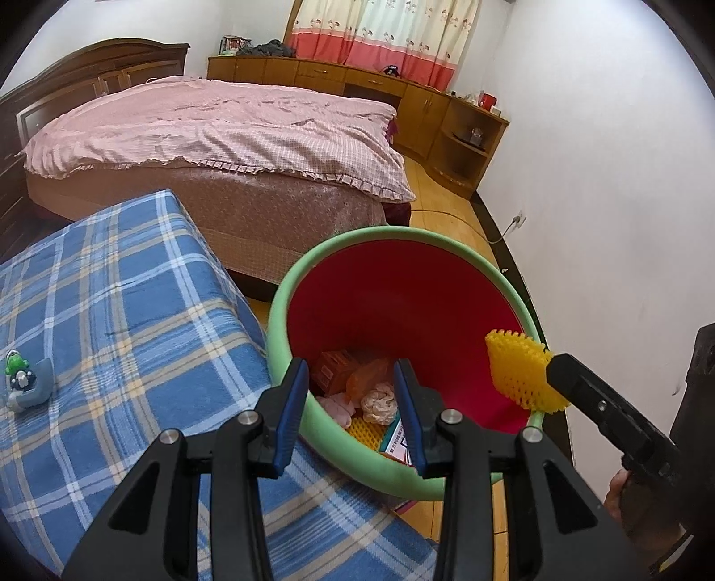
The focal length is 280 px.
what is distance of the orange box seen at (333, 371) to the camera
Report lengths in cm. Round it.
Approx. 35 cm

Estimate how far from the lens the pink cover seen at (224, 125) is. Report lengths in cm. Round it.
Approx. 67 cm

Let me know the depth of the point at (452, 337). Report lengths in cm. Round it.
Approx. 32 cm

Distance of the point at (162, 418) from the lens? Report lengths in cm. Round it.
Approx. 13 cm

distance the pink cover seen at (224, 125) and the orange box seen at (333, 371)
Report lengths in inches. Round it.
Approx. 32 in

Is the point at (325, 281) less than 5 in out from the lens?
Nope

